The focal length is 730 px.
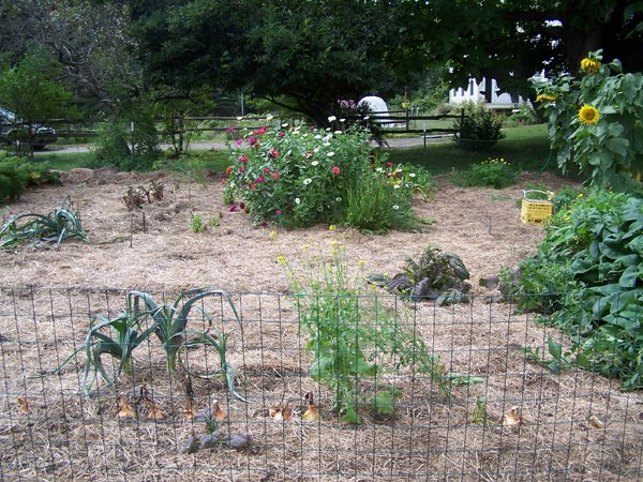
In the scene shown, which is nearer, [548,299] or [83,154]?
[548,299]

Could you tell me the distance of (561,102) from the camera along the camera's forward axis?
702 centimetres

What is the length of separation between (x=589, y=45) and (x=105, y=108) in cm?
1126

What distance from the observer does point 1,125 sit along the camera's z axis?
49.9 ft

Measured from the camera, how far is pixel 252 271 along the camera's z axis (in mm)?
5965

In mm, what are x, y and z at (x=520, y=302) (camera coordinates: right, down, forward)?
(1315, 408, 4816)

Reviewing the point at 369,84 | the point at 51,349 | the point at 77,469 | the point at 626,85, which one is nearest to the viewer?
the point at 77,469

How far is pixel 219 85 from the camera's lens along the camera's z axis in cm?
1282

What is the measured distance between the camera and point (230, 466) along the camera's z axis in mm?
2982

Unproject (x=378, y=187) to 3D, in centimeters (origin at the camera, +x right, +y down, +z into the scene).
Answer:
(60, -55, 761)

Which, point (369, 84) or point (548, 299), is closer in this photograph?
point (548, 299)

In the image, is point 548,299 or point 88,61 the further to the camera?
point 88,61

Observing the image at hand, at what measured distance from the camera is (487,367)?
3891 millimetres

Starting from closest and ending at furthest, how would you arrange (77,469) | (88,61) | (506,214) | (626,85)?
(77,469) < (626,85) < (506,214) < (88,61)

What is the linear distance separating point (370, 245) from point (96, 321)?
2.95 metres

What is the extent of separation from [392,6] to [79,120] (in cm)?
880

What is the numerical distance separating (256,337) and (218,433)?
4.12 ft

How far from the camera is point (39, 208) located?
29.6 ft

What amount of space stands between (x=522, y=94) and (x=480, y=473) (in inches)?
433

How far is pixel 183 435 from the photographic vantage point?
3193 mm

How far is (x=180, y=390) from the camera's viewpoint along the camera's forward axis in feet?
11.8

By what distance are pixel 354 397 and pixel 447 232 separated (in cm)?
434

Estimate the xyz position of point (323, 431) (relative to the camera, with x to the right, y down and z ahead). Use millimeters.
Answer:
(7, 843, 3227)
